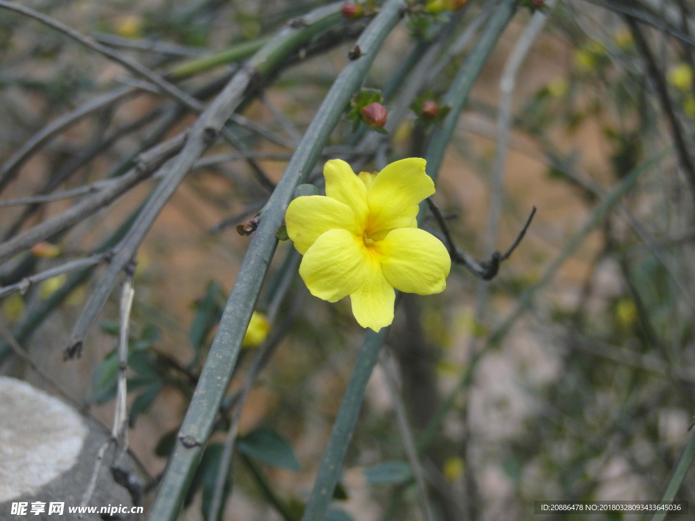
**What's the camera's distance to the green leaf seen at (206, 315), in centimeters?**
23.7 cm

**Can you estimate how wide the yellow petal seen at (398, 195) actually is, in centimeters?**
1.2 cm

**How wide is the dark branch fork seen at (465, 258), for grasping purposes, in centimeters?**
2.2 cm

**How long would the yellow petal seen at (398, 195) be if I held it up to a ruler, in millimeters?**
21 mm

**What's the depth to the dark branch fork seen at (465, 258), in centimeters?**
17.6 cm

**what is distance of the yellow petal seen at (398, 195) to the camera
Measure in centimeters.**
16.1 cm

